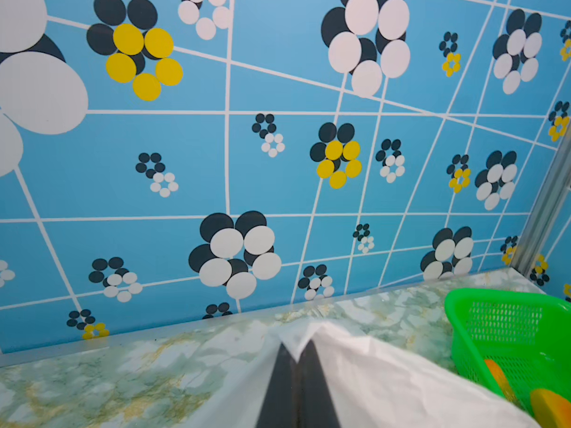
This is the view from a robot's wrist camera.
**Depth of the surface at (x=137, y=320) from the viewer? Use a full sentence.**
From where the picture was taken, the surface at (x=137, y=320) is about 22.2 inches away.

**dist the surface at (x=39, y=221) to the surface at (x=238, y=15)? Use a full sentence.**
The distance from the surface at (x=39, y=221) to the surface at (x=238, y=15) is 14.7 inches.

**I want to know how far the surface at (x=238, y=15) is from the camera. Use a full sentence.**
The camera sees the surface at (x=238, y=15) at a depth of 15.3 inches.

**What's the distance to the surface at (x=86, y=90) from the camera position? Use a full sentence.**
The camera is separated from the surface at (x=86, y=90) by 15.1 inches.

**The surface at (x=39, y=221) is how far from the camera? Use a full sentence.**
The distance from the camera to the surface at (x=39, y=221) is 17.4 inches.

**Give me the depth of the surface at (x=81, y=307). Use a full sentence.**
The surface at (x=81, y=307) appears at a camera distance of 20.5 inches.

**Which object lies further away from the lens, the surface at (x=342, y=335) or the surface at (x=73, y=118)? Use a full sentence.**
Of the surface at (x=342, y=335) and the surface at (x=73, y=118), the one sitting further away is the surface at (x=73, y=118).

